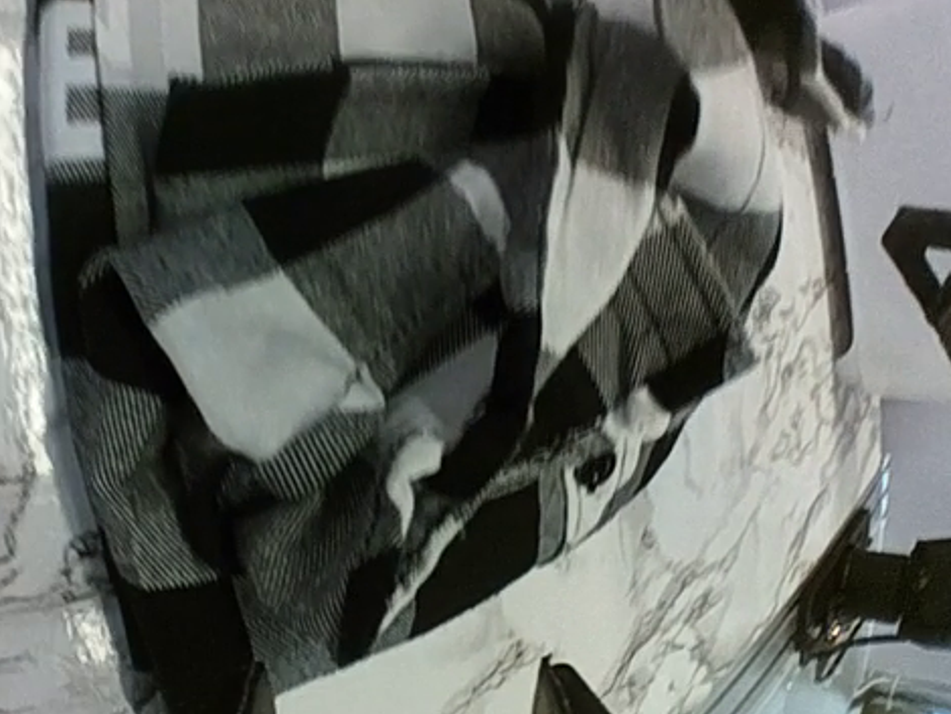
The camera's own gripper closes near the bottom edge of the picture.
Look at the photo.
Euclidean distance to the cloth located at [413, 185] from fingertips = 9.9 cm
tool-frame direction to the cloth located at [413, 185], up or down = up
